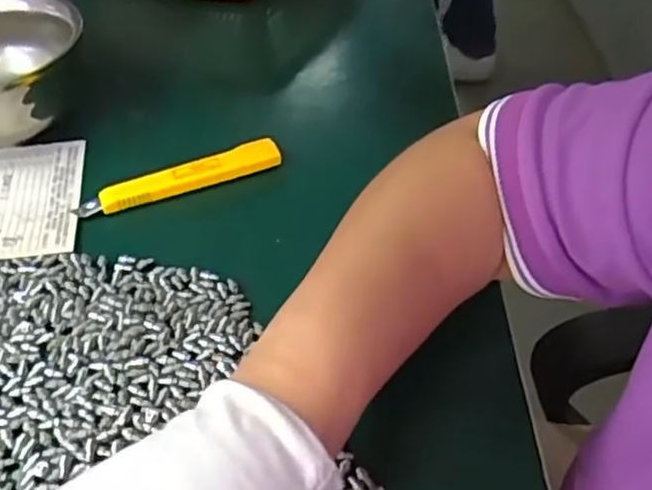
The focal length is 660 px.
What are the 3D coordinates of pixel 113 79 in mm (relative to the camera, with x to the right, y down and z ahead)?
(-155, -120, 482)

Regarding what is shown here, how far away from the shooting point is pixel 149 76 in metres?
0.491

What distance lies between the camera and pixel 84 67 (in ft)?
1.554

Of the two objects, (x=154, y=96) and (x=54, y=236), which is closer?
(x=54, y=236)

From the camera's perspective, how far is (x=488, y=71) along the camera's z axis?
75.13 inches

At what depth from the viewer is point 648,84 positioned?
0.274m

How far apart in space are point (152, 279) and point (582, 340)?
328 mm

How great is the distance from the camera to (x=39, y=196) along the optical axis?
1.347ft

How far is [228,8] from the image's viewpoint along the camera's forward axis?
0.576m

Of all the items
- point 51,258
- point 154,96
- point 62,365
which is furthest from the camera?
point 154,96

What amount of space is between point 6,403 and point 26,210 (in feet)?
0.434

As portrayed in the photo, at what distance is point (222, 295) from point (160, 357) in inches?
1.82

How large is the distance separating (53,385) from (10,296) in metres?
0.064

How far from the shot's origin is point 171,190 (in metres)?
0.408

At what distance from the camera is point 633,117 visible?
266 mm

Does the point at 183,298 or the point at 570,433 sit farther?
the point at 570,433

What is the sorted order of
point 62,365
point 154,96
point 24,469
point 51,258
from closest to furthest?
point 24,469, point 62,365, point 51,258, point 154,96

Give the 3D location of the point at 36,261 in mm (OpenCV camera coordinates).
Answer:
(-162, 9, 373)

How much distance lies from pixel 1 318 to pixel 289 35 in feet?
1.208

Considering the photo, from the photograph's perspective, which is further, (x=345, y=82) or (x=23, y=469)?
(x=345, y=82)

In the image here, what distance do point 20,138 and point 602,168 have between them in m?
0.357

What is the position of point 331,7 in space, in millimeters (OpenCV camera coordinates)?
(6, -221, 616)

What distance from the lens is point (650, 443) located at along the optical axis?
258 millimetres
